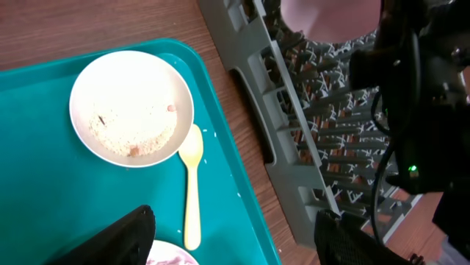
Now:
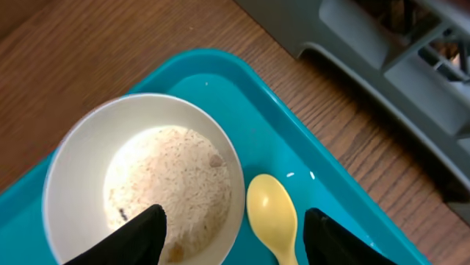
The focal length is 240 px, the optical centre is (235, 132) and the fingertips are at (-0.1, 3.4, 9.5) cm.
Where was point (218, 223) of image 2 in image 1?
[164, 142]
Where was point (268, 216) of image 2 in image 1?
[190, 147]
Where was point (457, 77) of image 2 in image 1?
[285, 112]
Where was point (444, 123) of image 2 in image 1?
[275, 125]
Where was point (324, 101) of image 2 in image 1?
[232, 100]
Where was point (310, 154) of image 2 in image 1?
[218, 123]
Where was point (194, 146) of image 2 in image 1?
[161, 95]
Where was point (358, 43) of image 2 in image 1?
[258, 79]
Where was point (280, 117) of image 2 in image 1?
[210, 98]
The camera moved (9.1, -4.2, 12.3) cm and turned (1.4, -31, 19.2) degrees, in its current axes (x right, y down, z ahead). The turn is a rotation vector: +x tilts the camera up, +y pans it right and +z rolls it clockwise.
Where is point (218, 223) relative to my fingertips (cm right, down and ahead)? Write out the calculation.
Match in image 1: (164, 142)
Lens distortion: small
Corrected for the turn = (164, 142) rotated by (-1.4, 31, -19.2) degrees = (303, 149)
Disparity in x = 303 - 218 = 85 px
Pixels from centre = 303 - 235 = 68 px
Depth = (focal length * move right - pixels from centre * move ahead) / disparity = (240 * 9.1 - 68 * 12.3) / 85 = (2184 - 836.4) / 85 = 1347.6 / 85 = 15.9 cm
Right of the camera = (x - centre x) * depth / focal length = (218 - 235) * 15.9 / 240 = -1.1 cm
Down from the camera = (y - centre y) * depth / focal length = (223 - 132) * 15.9 / 240 = 6.0 cm
From the fingertips = (right, down, depth) - fingertips = (-1.1, 6.0, 15.9) - (-0.1, 3.4, 9.5) = (-1.0, 2.6, 6.4) cm
Between the fingers? no
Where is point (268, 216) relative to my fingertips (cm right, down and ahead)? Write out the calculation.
Match in image 1: (190, 147)
Lens distortion: small
Corrected for the turn = (190, 147) rotated by (-1.4, 31, -19.2) degrees = (331, 146)
Disparity in y = 146 - 216 = -70 px
Pixels from centre = 146 - 132 = 14 px
Depth = (focal length * move down - pixels from centre * move ahead) / disparity = (240 * (-4.2) - 14 * 12.3) / (-70) = (-1008 - 172.2) / (-70) = -1180.2 / (-70) = 16.9 cm
Right of the camera = (x - centre x) * depth / focal length = (268 - 235) * 16.9 / 240 = 2.3 cm
Down from the camera = (y - centre y) * depth / focal length = (216 - 132) * 16.9 / 240 = 5.9 cm
From the fingertips = (right, down, depth) - fingertips = (2.3, 5.9, 16.9) - (-0.1, 3.4, 9.5) = (2.4, 2.5, 7.4) cm
Between the fingers? no
